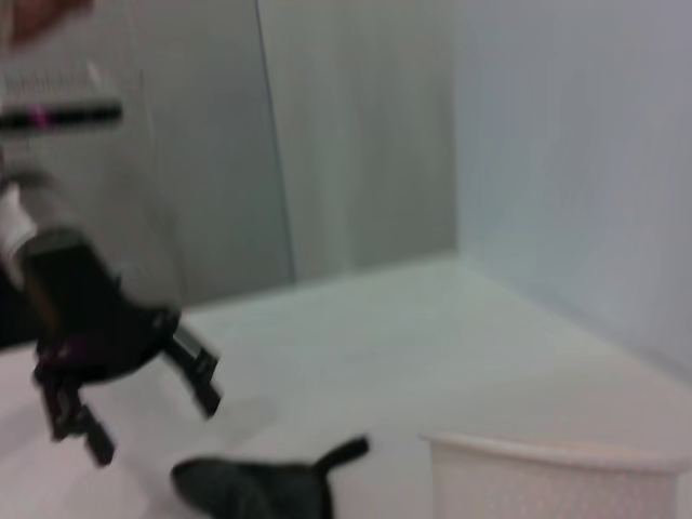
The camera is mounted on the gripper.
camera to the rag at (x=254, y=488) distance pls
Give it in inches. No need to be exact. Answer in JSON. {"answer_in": 17}
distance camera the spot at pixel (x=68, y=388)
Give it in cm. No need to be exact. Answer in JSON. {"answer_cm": 43}
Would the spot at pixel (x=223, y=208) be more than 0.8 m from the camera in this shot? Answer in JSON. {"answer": true}
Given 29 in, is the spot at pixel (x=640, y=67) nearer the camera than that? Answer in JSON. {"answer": true}
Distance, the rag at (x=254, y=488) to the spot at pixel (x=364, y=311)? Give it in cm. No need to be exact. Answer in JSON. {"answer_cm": 33}
